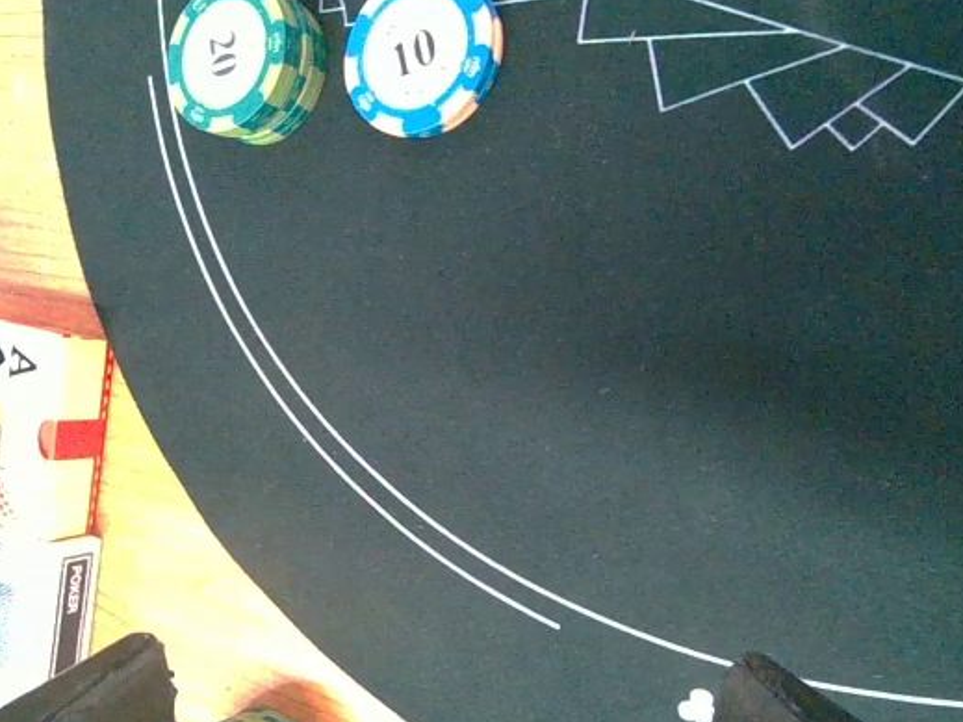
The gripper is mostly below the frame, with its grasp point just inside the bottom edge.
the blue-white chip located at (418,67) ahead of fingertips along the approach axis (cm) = 12.5
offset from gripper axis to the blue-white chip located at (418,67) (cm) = left: 0.9, then up: 7.5
